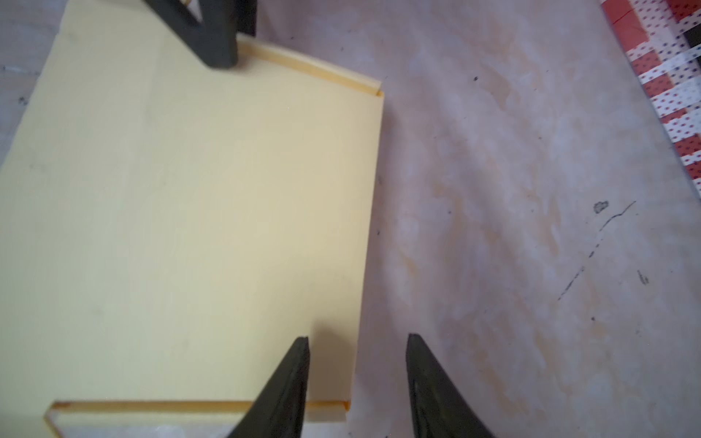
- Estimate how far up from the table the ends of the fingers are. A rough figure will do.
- I'd estimate 57mm.
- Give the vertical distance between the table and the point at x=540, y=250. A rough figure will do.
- Its height is 0mm.
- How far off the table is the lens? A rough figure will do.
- It's 155mm up.
